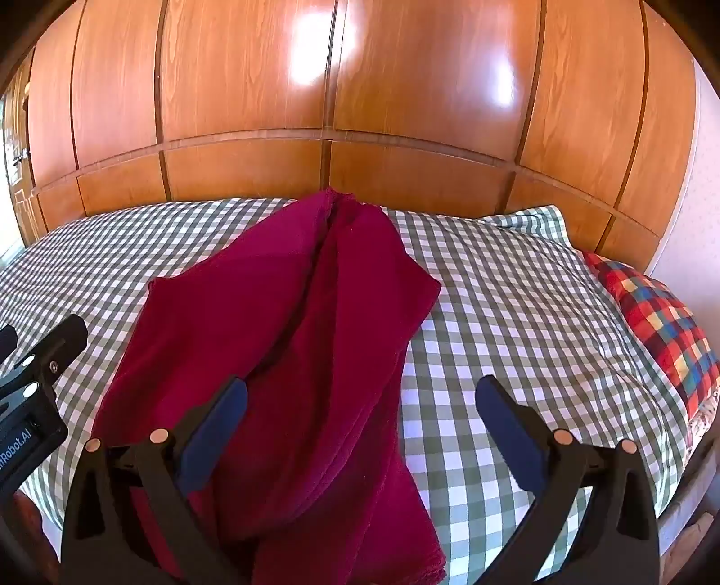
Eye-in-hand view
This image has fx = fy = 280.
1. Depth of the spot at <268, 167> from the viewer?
48.1cm
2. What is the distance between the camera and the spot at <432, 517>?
13.8cm
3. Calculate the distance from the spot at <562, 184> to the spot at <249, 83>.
68.6cm
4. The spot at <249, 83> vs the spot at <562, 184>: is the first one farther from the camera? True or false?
False
